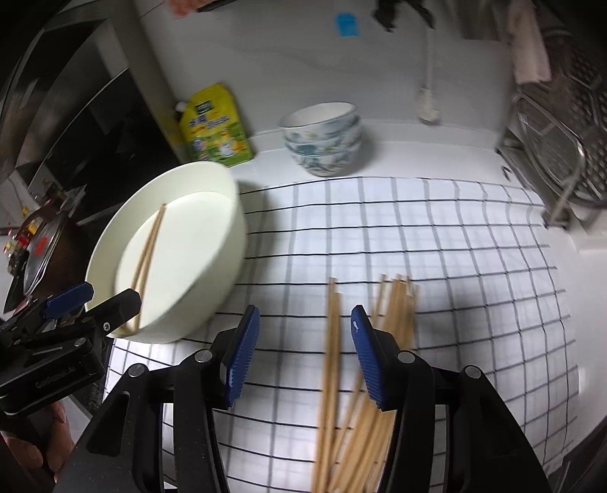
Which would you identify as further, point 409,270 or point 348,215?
point 348,215

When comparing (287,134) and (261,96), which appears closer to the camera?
(287,134)

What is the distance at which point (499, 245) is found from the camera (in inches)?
9.37

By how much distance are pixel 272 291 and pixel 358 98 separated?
36.1cm

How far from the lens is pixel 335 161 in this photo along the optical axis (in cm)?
31.4

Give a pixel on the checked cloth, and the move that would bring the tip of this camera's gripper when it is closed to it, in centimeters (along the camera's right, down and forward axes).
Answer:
(474, 266), offset (21.0, -2.7, 10.5)

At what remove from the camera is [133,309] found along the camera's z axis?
0.121 meters

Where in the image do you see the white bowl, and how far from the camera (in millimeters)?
[228, 243], 227 millimeters

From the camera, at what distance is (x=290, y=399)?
201mm

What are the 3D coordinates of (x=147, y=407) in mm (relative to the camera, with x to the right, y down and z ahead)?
(-51, 48, 51)

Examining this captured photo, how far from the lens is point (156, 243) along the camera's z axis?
0.325 m

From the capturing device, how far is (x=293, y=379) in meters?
0.212

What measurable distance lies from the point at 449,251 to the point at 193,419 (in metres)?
0.300

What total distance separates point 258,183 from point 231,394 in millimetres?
369

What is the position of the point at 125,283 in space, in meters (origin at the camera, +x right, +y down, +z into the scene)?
(-0.290, 0.040, 0.294)

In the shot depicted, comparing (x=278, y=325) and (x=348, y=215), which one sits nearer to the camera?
(x=278, y=325)

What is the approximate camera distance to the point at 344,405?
0.189 m

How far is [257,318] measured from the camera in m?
0.116

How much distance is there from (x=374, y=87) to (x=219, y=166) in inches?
11.74
